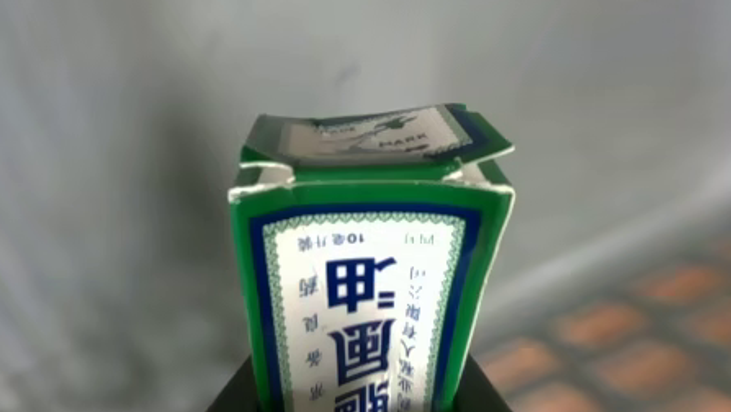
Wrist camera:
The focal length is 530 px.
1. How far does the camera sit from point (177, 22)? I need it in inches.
6.0 in
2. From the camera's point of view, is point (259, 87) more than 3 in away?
yes
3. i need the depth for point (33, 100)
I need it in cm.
15.1 cm
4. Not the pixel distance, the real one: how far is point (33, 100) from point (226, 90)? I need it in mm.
55 mm
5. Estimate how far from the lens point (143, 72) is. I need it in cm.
15.5 cm
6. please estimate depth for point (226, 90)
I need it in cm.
16.2 cm
